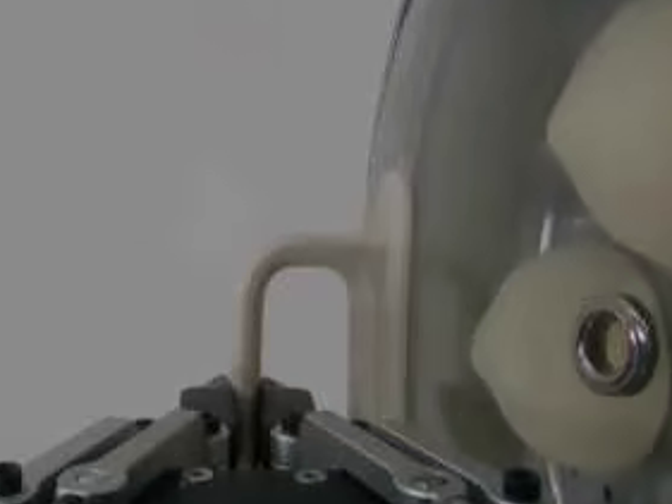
- Give me the range from the camera to the surface at (206, 22). Use cm.
= 53.3
- Estimate the distance that separates the surface at (225, 111) and the surface at (266, 32). Use cm.
= 6.3
- How much distance separates the camera from the surface at (252, 20) (cm)?
= 54.0
